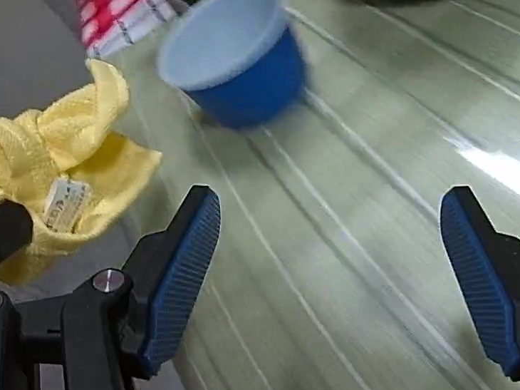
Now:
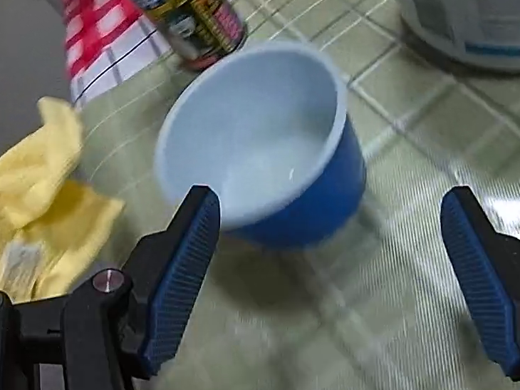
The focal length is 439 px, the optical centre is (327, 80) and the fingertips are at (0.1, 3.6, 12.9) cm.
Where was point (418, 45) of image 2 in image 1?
out of view
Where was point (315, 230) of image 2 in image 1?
[269, 107]
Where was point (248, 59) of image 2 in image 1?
out of view
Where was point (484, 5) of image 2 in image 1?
out of view
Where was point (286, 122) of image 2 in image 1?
[248, 38]
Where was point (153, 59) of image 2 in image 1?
[158, 24]
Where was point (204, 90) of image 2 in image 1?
[191, 25]
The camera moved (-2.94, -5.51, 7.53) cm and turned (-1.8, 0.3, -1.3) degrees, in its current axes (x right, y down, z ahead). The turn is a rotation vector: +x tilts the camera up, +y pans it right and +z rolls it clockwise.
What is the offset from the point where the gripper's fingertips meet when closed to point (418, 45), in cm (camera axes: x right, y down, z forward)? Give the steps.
In image 1: out of view, so can't triangulate
Depth ≈ 23.3 cm
Right of the camera = (x - centre x) × depth / focal length = (418 - 327) × 23.3 / 439 = 4.8 cm
Down from the camera = (y - centre y) × depth / focal length = (45 - 80) × 23.3 / 439 = -1.9 cm
From the fingertips = (right, down, depth) - fingertips = (4.8, -1.9, 23.3) - (0.1, 3.6, 12.9) = (4.7, -5.5, 10.4) cm
Between the fingers? no
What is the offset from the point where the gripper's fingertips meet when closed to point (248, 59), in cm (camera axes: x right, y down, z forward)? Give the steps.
In image 1: out of view, so can't triangulate
Depth ≈ 19.6 cm
Right of the camera = (x - centre x) × depth / focal length = (248 - 327) × 19.6 / 439 = -3.5 cm
Down from the camera = (y - centre y) × depth / focal length = (59 - 80) × 19.6 / 439 = -0.9 cm
From the fingertips = (right, down, depth) - fingertips = (-3.5, -0.9, 19.6) - (0.1, 3.6, 12.9) = (-3.6, -4.5, 6.7) cm
Between the fingers? no
